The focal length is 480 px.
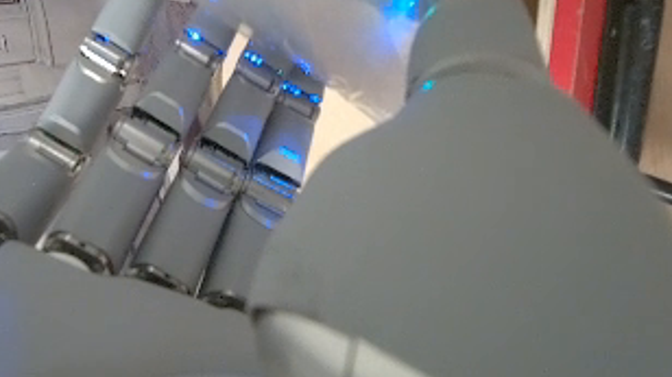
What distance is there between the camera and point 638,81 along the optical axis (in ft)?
0.713

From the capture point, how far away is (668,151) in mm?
267

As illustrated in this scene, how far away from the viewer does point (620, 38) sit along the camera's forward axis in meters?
0.212

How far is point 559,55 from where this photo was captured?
0.195 metres

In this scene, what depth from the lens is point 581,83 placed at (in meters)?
0.201

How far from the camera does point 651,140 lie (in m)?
0.271

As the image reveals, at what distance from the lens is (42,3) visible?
448 millimetres

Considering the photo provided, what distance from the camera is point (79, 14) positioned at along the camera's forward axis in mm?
475
